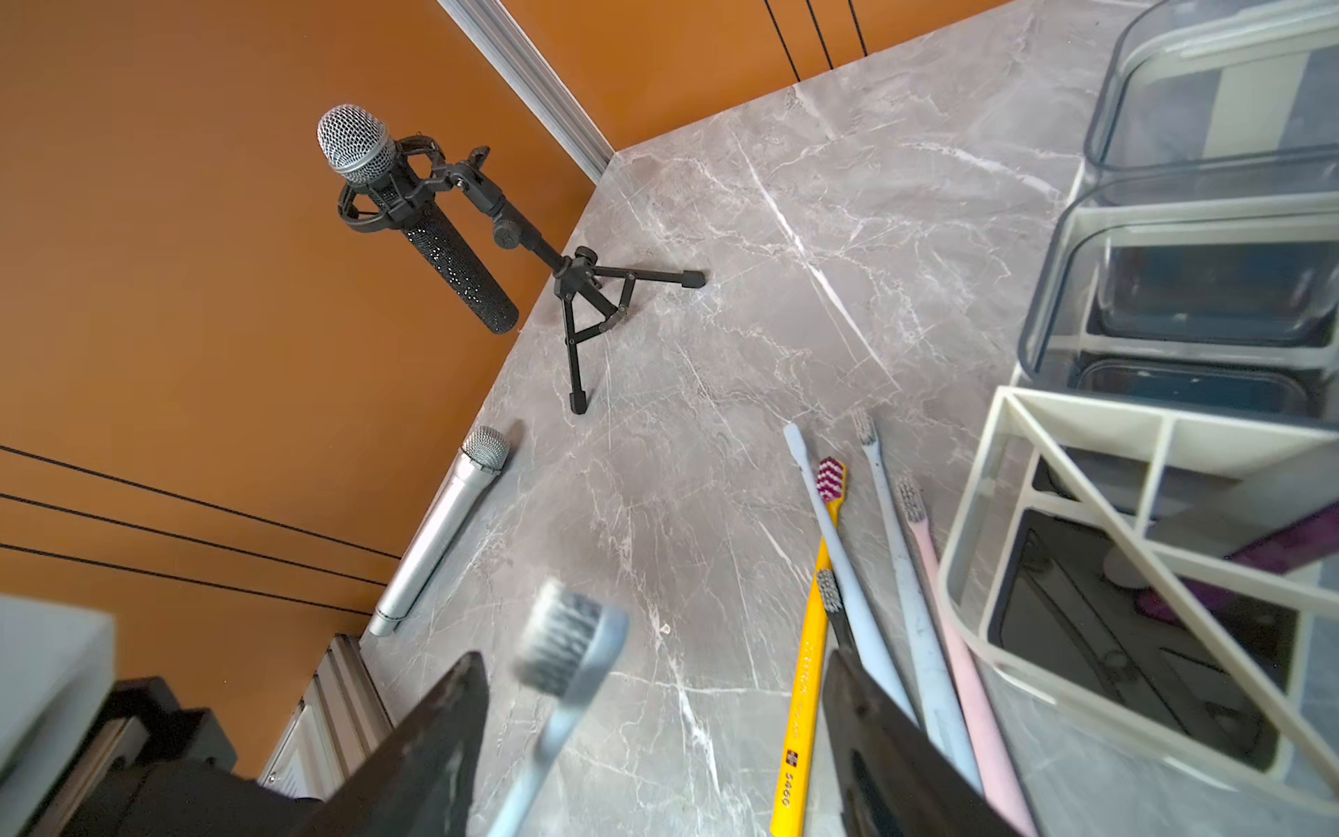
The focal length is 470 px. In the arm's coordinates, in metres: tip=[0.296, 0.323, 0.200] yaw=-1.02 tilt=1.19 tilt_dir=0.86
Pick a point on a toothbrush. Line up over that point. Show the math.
Toothbrush: at (941, 710)
Where the gripper would land: (903, 731)
Gap right in the picture ≈ 0.019 m
Gap up in the picture ≈ 0.006 m
Picture right, in the arm's axes = (cos(yaw), sin(yaw)) = (cos(-1.02), sin(-1.02)) = (0.523, -0.852)
Picture up, in the arm's axes = (-sin(yaw), cos(yaw)) = (0.852, 0.523)
Move = gap right × picture right + gap up × picture up = 0.019 × (0.523, -0.852) + 0.006 × (0.852, 0.523) = (0.015, -0.013) m
Goal = tip + move = (0.296, 0.323) + (0.015, -0.013) = (0.311, 0.310) m
Length of the move = √(0.015² + (-0.013)²) = 0.01985 m
Lined up to begin with (within 0.02 m)? 0.01985 < 0.02, so yes
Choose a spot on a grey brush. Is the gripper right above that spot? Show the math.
Grey brush: at (830, 591)
Where the gripper would land: (903, 731)
Gap right in the picture ≈ -0.016 m
Gap up in the picture ≈ 0.058 m
Picture right, in the arm's axes = (cos(yaw), sin(yaw)) = (cos(-1.02), sin(-1.02)) = (0.523, -0.852)
Picture up, in the arm's axes = (-sin(yaw), cos(yaw)) = (0.852, 0.523)
Move = gap right × picture right + gap up × picture up = -0.016 × (0.523, -0.852) + 0.058 × (0.852, 0.523) = (0.041, 0.044) m
Goal = tip + move = (0.296, 0.323) + (0.041, 0.044) = (0.337, 0.367) m
Length of the move = √(0.041² + 0.044²) = 0.060 m
Lined up (within 0.02 m)? 0.060 ≥ 0.02, so no
